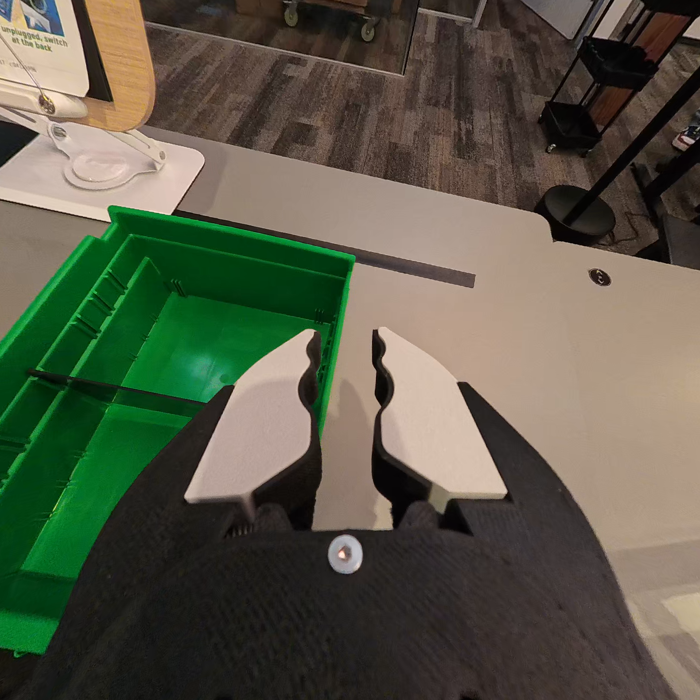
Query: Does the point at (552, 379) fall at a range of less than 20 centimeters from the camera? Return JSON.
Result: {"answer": false}
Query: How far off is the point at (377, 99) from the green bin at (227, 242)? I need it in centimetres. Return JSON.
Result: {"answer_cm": 229.2}
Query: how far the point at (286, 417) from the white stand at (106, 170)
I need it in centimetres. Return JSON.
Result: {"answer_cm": 50.0}
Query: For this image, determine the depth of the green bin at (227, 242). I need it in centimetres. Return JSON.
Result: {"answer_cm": 25.9}
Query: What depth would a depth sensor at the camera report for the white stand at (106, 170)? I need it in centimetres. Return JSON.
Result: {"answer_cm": 38.7}
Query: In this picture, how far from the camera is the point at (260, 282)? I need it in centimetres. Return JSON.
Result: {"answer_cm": 29.7}
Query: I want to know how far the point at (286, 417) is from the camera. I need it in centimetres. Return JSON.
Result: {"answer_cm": 8.3}
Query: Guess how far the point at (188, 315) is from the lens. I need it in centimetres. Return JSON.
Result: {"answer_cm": 32.2}
